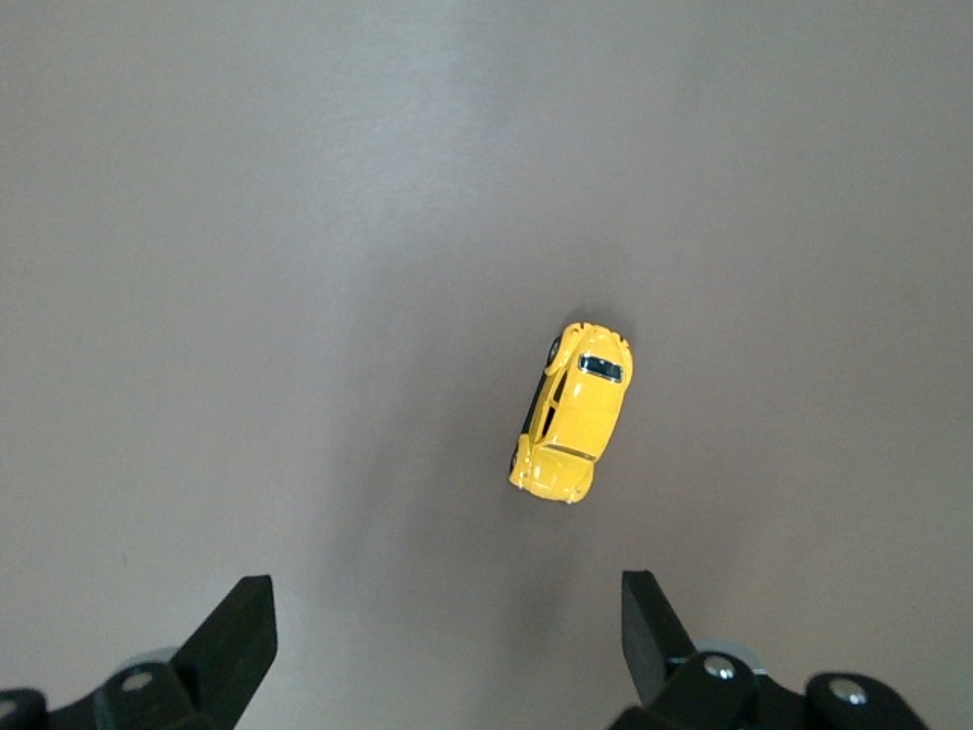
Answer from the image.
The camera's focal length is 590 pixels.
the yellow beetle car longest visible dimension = 10.6 cm
